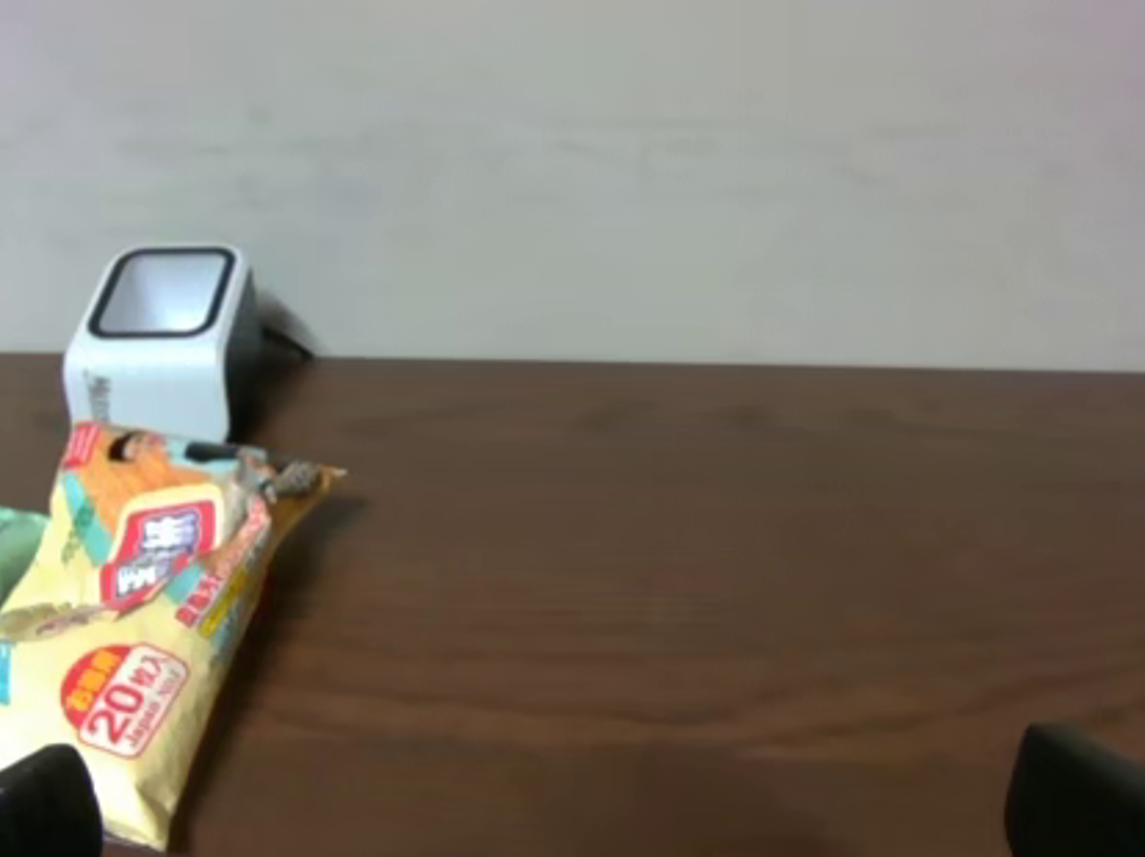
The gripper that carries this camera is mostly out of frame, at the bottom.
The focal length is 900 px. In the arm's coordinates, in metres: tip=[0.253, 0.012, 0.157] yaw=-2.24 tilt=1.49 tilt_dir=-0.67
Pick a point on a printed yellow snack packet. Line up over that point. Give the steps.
Printed yellow snack packet: pixel (89, 673)
Where the gripper would land: below the picture
Error right in the picture ≈ -0.145 m
Error up in the picture ≈ 0.158 m
Picture right, in the arm's axes = (cos(yaw), sin(yaw)) = (cos(-2.24), sin(-2.24)) = (-0.620, -0.784)
Picture up, in the arm's axes = (-sin(yaw), cos(yaw)) = (0.784, -0.620)
Move = error right * picture right + error up * picture up = -0.145 * (-0.620, -0.784) + 0.158 * (0.784, -0.620) = (0.214, 0.016) m
Target = tip + move = (0.253, 0.012) + (0.214, 0.016) = (0.467, 0.028) m
Distance to move = sqrt(0.214^2 + 0.016^2) = 0.215 m
Lined up already (within 0.02 m)? 0.215 >= 0.02, so no
